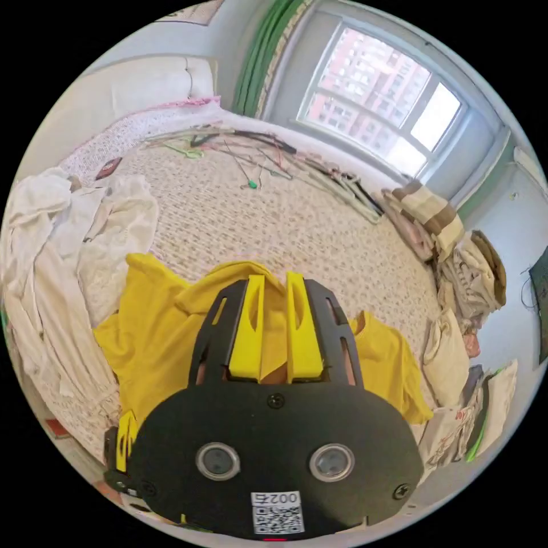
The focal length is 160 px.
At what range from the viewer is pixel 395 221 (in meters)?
0.563

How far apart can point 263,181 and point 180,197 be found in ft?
0.888

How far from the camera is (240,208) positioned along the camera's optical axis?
39.5 cm

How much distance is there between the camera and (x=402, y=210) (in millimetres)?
520

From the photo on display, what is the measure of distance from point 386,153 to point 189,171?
2.486 metres

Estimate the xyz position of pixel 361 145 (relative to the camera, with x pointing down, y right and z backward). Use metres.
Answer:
(-1.771, 1.143, -1.511)

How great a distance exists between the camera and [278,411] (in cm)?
4.2

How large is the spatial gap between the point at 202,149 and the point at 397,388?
100.9cm

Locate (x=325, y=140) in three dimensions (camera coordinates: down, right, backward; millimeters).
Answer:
(-1655, 599, -1456)

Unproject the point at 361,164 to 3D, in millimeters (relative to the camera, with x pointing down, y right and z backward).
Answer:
(-890, 672, -965)

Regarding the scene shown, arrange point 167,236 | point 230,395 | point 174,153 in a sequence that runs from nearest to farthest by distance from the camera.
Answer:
point 230,395
point 167,236
point 174,153

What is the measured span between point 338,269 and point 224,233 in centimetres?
28.2

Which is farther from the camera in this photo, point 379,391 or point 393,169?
point 393,169

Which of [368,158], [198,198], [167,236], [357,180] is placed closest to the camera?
[167,236]

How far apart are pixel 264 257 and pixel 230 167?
0.412 metres

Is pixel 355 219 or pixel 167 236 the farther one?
pixel 355 219

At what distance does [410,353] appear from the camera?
0.897 ft

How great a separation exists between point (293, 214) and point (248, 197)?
0.460 ft

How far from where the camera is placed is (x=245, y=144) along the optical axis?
0.612m

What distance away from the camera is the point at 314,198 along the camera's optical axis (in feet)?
1.660

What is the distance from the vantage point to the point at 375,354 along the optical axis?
0.265 metres

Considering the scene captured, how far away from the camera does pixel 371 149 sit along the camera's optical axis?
1513 millimetres

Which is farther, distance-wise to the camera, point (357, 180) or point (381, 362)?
point (357, 180)
